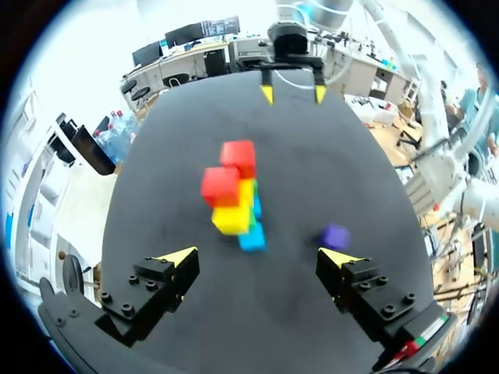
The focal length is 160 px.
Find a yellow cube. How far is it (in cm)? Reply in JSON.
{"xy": [231, 220], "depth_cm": 15.6}
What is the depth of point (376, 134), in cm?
146.8
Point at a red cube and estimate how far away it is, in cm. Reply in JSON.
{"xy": [238, 153], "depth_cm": 15.8}
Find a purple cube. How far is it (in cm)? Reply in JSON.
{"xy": [335, 238], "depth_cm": 19.7}
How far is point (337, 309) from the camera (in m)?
0.168
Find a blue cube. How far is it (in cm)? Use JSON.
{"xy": [252, 241], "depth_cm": 20.3}
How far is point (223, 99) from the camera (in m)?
0.445
